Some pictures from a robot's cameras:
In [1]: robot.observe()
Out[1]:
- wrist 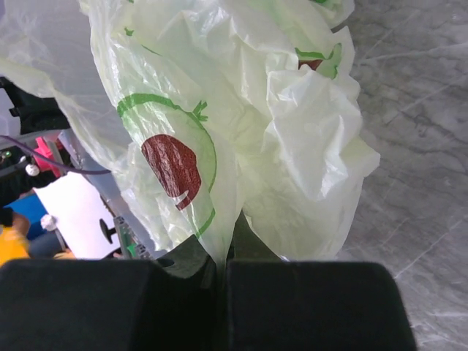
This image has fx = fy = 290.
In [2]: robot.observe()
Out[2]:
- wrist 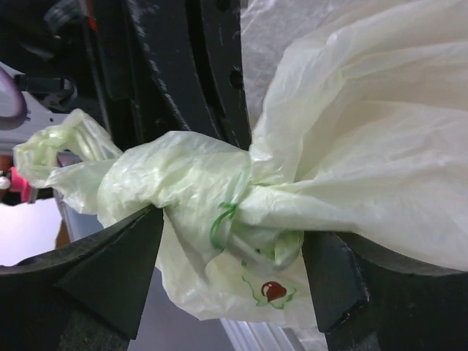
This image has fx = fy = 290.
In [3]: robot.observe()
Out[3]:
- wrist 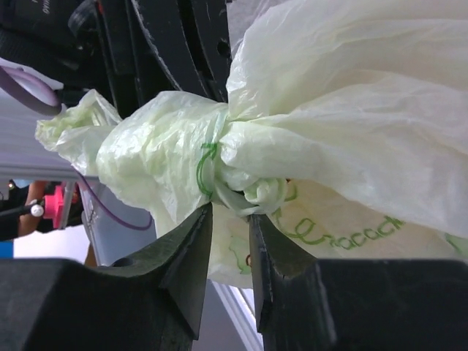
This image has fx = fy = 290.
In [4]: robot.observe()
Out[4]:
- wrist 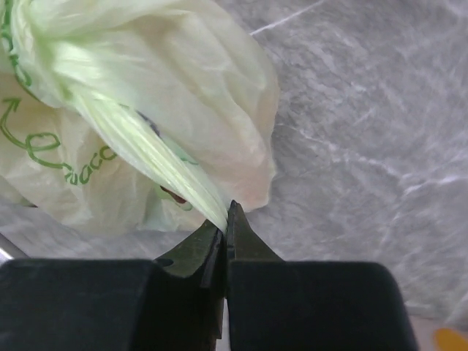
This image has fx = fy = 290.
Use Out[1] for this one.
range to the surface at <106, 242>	74.9 in
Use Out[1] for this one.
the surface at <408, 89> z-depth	6.5 in
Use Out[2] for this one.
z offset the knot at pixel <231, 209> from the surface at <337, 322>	0.8 in
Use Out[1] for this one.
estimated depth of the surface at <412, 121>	6.7 in
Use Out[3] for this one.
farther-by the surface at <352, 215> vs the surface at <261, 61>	1.3 in
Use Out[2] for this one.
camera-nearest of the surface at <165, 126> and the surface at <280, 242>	the surface at <280, 242>
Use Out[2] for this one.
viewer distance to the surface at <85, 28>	4.8 in
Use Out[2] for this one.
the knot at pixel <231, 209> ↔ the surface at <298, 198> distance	1.0 in
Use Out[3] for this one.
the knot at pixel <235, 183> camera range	5.0 in
